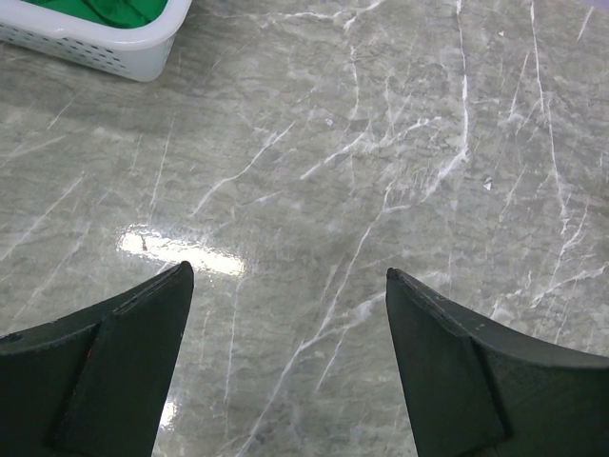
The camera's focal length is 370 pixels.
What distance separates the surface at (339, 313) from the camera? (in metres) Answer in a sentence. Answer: The camera is separated from the surface at (339, 313) by 0.324m.
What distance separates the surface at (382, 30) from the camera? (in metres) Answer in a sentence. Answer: The camera is separated from the surface at (382, 30) by 0.397m.
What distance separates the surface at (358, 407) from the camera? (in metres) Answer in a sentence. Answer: The camera is separated from the surface at (358, 407) by 0.311m.
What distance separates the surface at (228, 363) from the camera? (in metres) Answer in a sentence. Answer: The camera is separated from the surface at (228, 363) by 0.298m.
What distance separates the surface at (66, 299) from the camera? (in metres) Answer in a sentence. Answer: The camera is separated from the surface at (66, 299) by 0.284m.
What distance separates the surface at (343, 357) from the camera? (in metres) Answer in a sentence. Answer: The camera is separated from the surface at (343, 357) by 0.317m.
